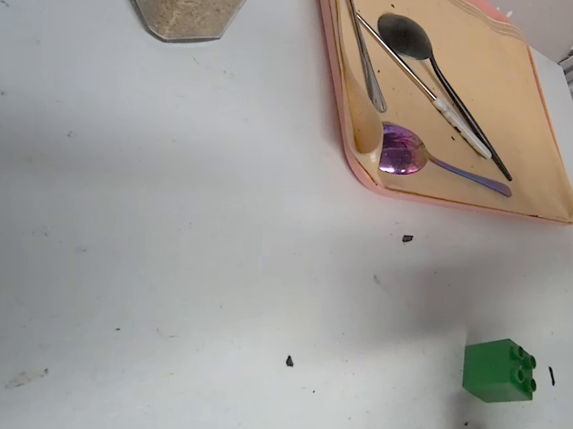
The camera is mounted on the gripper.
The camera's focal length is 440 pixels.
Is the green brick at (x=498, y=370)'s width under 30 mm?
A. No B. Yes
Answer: A
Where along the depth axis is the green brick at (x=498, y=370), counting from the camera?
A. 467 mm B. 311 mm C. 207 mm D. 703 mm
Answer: B
